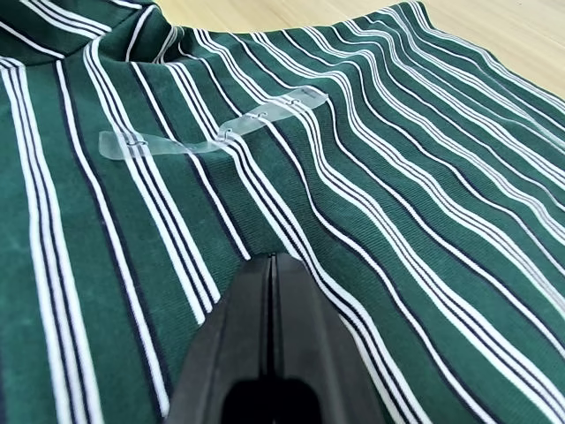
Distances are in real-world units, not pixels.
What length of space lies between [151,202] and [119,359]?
0.179 ft

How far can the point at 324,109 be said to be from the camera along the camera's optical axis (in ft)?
0.475

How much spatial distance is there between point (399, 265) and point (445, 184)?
0.183 ft

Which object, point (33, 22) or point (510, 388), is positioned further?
point (33, 22)

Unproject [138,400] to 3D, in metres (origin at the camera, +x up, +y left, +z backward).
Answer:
(-0.050, 0.042, -0.078)

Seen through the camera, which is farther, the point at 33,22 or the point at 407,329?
the point at 33,22

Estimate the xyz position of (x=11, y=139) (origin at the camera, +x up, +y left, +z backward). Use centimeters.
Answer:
(3.7, 11.3, -11.1)

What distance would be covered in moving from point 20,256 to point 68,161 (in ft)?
0.133

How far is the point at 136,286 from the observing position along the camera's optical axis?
0.090m

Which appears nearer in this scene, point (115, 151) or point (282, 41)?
point (115, 151)

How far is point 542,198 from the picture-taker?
13.1 cm

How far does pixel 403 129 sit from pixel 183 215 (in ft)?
0.432

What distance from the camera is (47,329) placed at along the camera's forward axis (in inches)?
3.21

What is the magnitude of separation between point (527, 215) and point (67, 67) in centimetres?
24.0

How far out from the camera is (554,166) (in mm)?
143

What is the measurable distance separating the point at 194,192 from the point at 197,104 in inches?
2.39

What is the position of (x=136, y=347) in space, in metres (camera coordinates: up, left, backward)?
(-0.037, 0.045, -0.083)

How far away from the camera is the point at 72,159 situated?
0.355ft

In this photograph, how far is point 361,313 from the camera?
3.90 inches

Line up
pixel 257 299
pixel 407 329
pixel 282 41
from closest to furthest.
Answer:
pixel 257 299, pixel 407 329, pixel 282 41

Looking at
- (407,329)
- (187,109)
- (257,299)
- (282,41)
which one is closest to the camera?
(257,299)

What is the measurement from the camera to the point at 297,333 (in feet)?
0.202

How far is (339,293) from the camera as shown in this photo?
10.2cm
